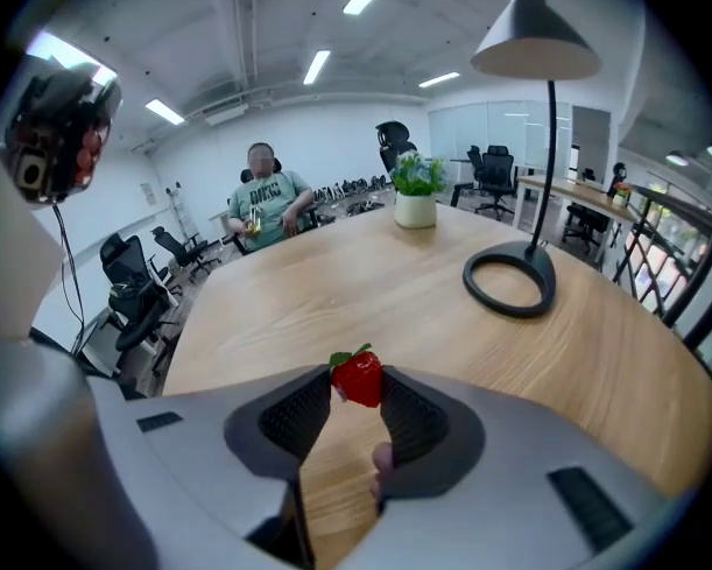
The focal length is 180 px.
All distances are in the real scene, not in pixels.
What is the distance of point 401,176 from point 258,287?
42.0 centimetres

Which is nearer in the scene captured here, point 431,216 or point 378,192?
point 431,216

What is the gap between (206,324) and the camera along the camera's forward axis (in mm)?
278

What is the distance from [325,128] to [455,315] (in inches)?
222.82

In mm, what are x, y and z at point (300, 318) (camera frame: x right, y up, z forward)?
(-83, -50, 251)

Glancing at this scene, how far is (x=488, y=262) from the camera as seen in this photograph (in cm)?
26.6

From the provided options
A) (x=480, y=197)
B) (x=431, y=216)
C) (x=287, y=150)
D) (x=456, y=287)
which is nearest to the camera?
(x=456, y=287)

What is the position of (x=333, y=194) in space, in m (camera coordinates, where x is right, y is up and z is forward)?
(-0.639, 2.613, 4.686)

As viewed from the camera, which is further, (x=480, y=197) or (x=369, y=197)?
(x=369, y=197)

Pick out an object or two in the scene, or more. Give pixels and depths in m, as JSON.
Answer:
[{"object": "red strawberry", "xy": [357, 377], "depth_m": 0.102}]

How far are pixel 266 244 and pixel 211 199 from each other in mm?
4589

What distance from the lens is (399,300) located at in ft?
0.803

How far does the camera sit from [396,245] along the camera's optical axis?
14.55 inches

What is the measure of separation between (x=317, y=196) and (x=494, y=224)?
5.016m

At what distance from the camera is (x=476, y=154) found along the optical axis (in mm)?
2876

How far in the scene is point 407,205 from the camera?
1.313 ft

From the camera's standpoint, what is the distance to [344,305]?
0.256 m

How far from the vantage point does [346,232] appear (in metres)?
0.477
